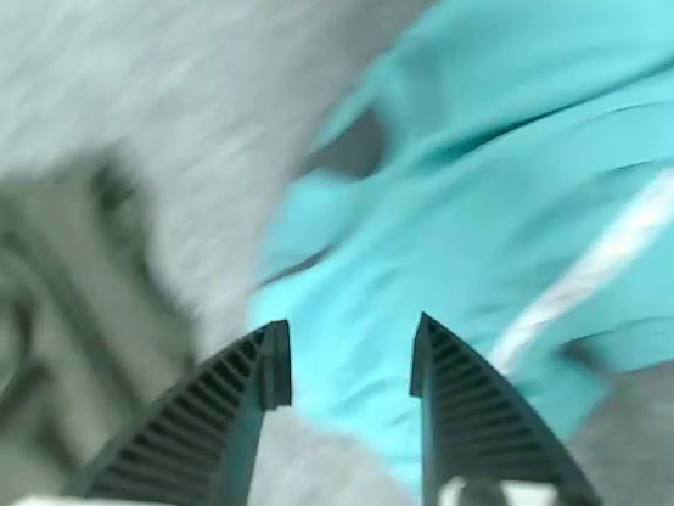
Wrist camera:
the surface at (248, 108) z distance from camera ... 23 centimeters
the surface at (243, 163) z distance from camera ... 23 centimeters
the surface at (619, 420) z distance from camera ... 23 centimeters
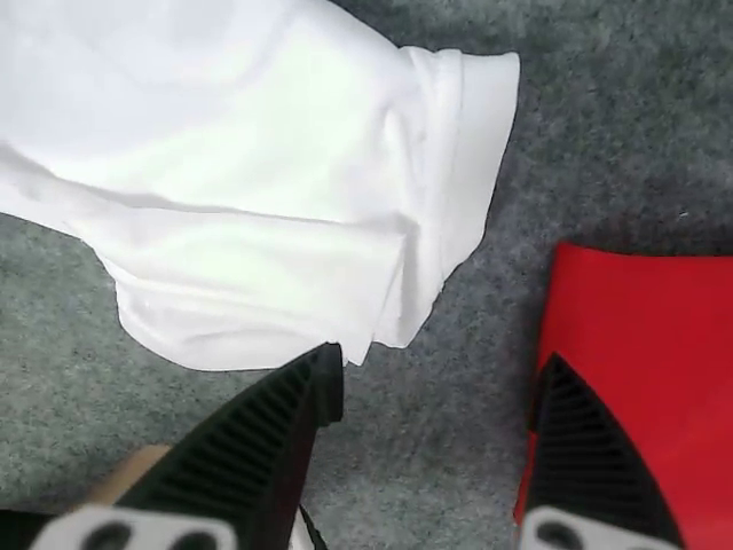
the surface at (605, 320) z distance from camera ... 21 centimeters
the surface at (473, 114) z distance from camera ... 19 centimeters
the surface at (313, 187) z distance from camera ... 20 centimeters
